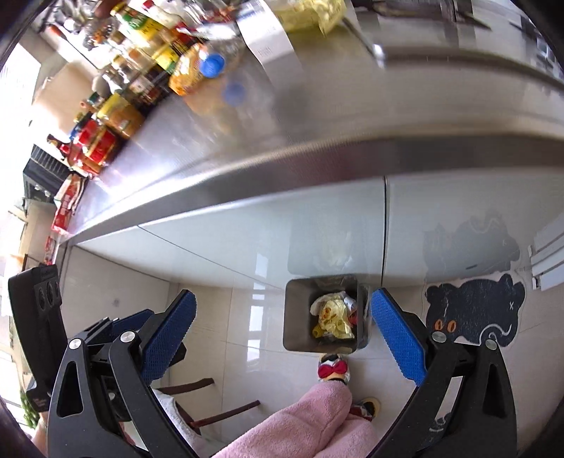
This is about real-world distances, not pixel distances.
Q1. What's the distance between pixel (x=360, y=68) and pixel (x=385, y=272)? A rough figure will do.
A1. 46 centimeters

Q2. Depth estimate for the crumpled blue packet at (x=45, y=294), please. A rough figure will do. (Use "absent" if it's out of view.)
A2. absent

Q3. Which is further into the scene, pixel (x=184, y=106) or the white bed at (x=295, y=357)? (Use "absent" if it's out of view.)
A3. absent

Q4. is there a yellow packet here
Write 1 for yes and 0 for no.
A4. 1

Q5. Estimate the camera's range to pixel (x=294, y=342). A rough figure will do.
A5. 53 centimeters

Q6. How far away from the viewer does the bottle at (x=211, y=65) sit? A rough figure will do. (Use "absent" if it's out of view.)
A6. 20 centimeters

